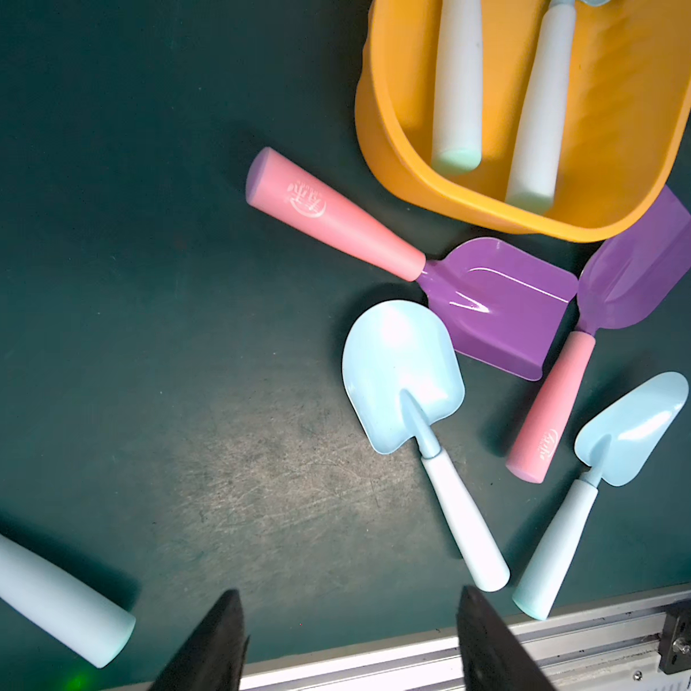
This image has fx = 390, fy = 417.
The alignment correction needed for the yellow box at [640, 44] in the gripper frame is 6.2 in to the right and 5.4 in up.
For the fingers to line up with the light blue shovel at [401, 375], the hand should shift 1.2 in to the right.
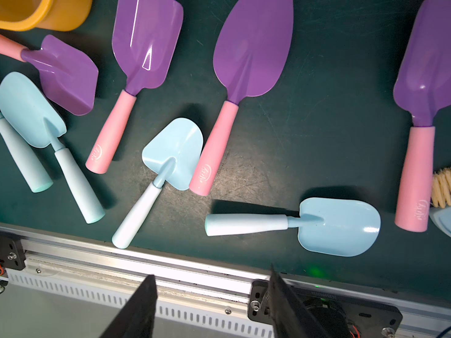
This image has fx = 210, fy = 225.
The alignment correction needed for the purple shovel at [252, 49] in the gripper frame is 1.7 in to the right and 3.9 in up.
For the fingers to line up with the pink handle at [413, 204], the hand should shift 8.2 in to the right.
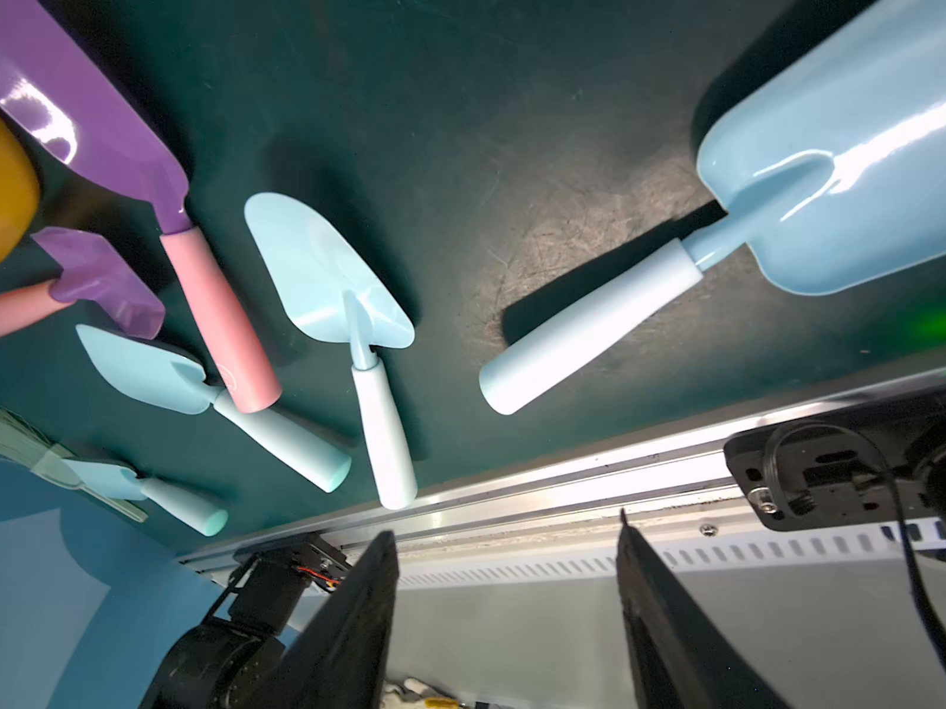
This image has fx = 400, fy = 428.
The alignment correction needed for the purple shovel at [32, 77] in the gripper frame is 7.6 in to the left and 4.1 in up.
